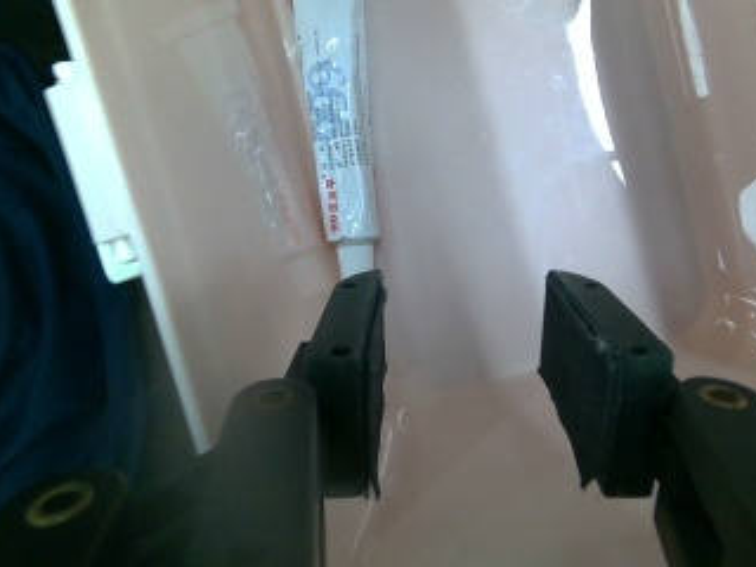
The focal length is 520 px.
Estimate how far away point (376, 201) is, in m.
0.225
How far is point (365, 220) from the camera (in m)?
0.208
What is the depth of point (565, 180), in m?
0.213
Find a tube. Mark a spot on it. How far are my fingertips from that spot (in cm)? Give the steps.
Where the fingertips would meet: pixel (460, 313), depth ≈ 11.2 cm
Tube: pixel (334, 131), depth ≈ 20.5 cm
Forward = object depth − fingertip depth = 20.5 − 11.2 = 9.3 cm
Right of the fingertips ≈ -4.3 cm
Down from the fingertips ≈ -6.7 cm
Distance = √(forward² + right² + down²) = √(9.3² + (-4.3)² + (-6.7)²) = 12.2 cm
